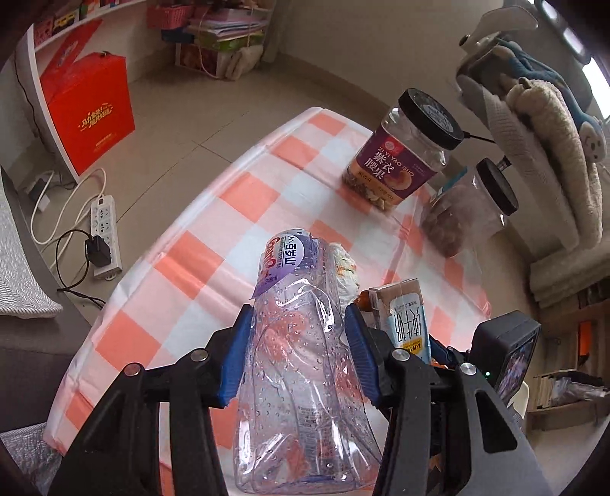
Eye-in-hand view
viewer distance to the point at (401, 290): 217 mm
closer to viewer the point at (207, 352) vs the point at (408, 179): The point at (207, 352)
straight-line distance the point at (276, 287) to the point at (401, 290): 147 mm
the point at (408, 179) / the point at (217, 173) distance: 504 mm
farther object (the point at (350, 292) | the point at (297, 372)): The point at (350, 292)
